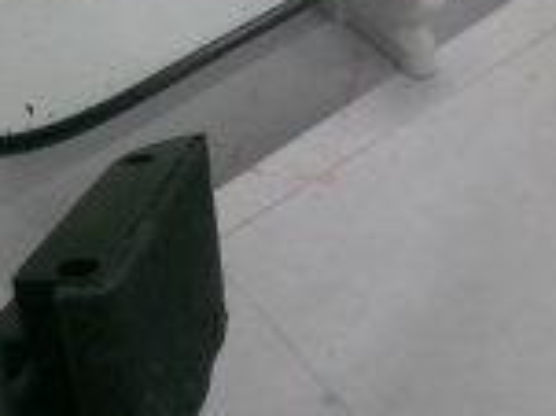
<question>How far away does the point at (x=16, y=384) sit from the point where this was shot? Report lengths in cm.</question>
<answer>I'd estimate 8.1 cm.</answer>
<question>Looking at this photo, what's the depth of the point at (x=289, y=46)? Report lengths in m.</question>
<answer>Roughly 0.207 m from the viewpoint.</answer>
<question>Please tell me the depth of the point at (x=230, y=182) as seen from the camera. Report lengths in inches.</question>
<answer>I'd say 7.2 in.</answer>
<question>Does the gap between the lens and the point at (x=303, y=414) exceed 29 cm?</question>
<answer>No.</answer>
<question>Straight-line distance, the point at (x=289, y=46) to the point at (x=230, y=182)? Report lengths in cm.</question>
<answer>Just about 4.5 cm.</answer>
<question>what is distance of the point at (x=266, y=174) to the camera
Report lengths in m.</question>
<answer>Depth: 0.184 m.</answer>
